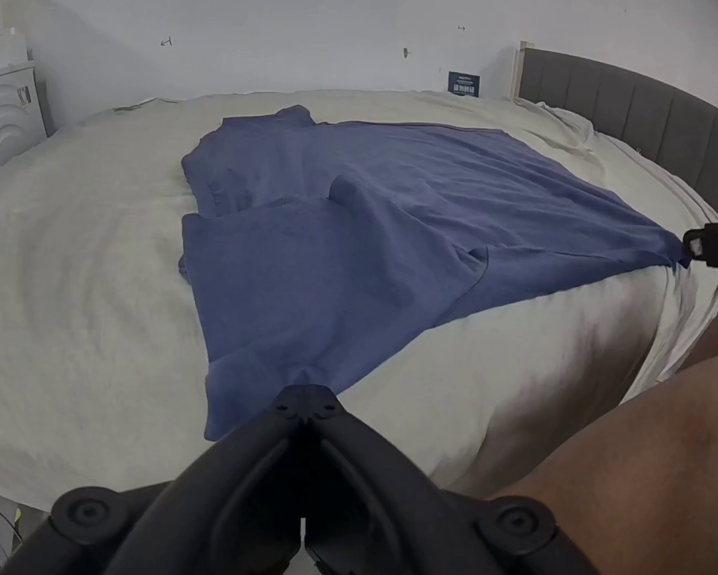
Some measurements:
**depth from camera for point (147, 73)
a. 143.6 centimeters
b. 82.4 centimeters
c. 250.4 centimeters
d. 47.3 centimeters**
b

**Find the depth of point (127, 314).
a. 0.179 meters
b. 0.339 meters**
a

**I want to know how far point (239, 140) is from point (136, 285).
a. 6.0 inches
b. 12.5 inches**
b

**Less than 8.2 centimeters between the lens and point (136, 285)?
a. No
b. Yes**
a

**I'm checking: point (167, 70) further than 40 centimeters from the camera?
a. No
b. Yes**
b

